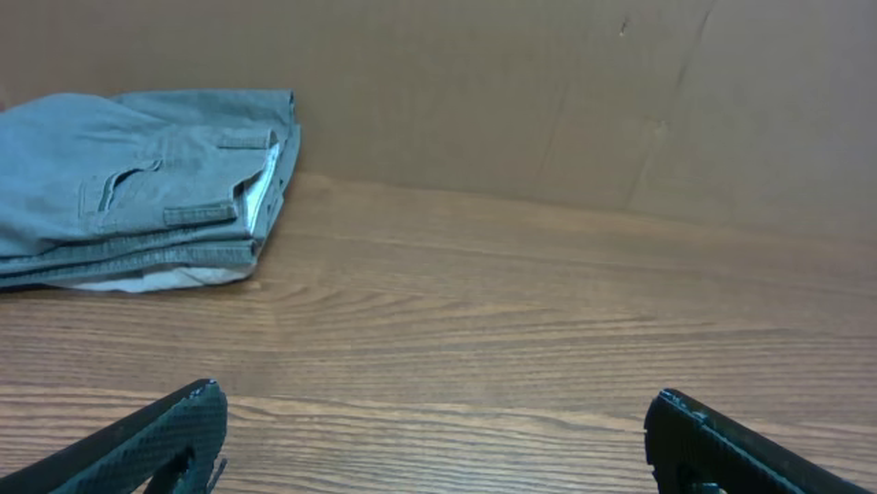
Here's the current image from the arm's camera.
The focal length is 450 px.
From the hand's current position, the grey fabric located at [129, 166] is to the left.
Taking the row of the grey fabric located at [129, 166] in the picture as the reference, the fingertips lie below it.
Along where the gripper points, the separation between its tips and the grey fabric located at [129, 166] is 0.298 metres.
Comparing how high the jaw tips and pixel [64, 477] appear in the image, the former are higher.
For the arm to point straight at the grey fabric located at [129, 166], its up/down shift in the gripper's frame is 0.032 metres down.
